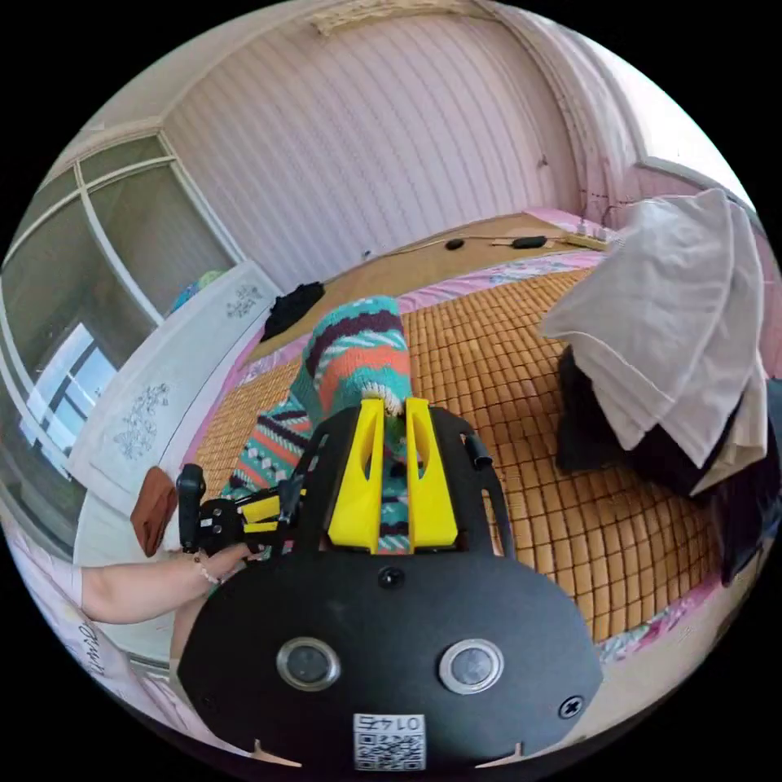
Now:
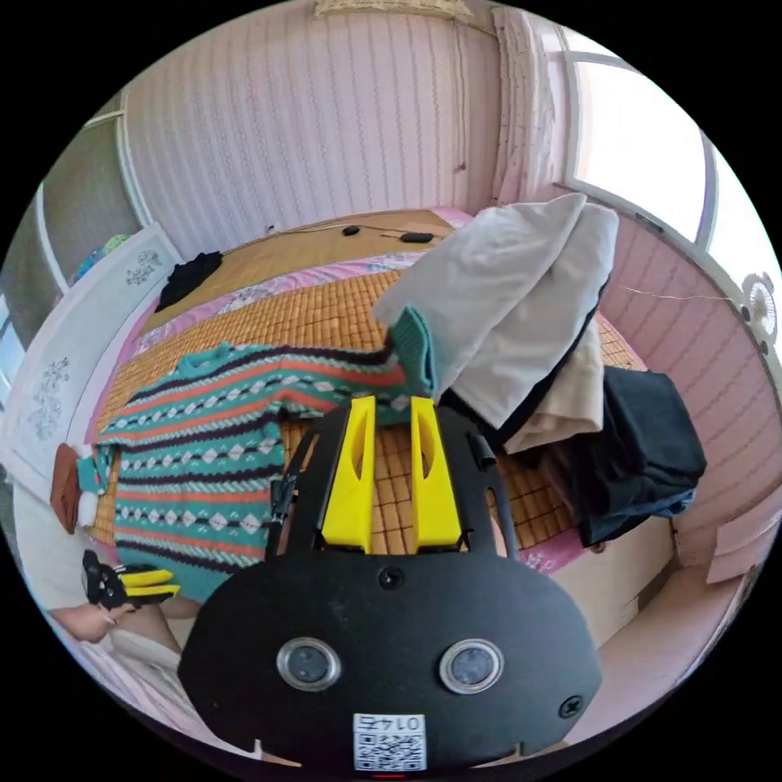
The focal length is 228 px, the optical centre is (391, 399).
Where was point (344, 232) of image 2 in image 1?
[447, 247]
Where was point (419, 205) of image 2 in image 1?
[512, 209]
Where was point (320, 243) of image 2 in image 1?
[426, 260]
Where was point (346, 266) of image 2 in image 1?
[465, 281]
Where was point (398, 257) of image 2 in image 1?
[518, 265]
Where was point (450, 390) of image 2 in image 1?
[658, 425]
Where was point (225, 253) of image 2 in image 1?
[325, 283]
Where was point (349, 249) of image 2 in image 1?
[460, 263]
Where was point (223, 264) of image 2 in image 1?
[326, 293]
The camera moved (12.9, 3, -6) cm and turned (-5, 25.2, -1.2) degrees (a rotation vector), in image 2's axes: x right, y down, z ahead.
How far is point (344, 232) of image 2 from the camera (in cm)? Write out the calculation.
Same point in image 1: (447, 247)
Lens distortion: too large to triangulate
Depth ≈ 114.1 cm
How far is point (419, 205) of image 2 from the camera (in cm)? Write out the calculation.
Same point in image 1: (512, 209)
Lens distortion: too large to triangulate
Depth ≈ 147.0 cm
